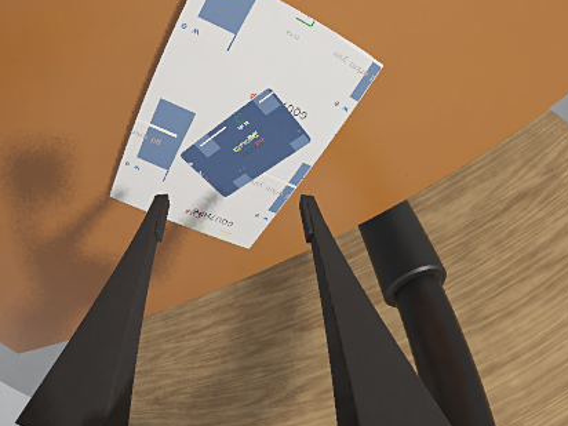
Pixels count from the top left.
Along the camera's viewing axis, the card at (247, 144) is 9.5 in out.
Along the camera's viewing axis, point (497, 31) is 8.7 in out.
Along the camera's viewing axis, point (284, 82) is 8.4 in out.
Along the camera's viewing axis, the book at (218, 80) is 8.2 in out.
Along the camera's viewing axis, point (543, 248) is 19.6 in out.
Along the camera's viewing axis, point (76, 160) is 10.1 in out.
